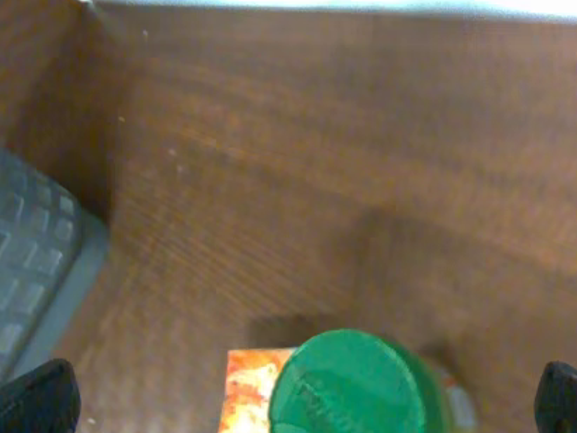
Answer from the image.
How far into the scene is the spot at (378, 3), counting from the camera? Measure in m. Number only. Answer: 0.359
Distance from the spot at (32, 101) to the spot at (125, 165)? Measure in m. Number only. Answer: 0.310
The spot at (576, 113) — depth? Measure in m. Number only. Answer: 0.249
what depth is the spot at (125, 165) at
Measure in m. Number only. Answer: 0.476
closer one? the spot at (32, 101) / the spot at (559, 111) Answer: spot at (559, 111)
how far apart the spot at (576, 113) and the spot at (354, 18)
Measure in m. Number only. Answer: 0.196
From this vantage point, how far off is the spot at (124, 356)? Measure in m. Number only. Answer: 0.369
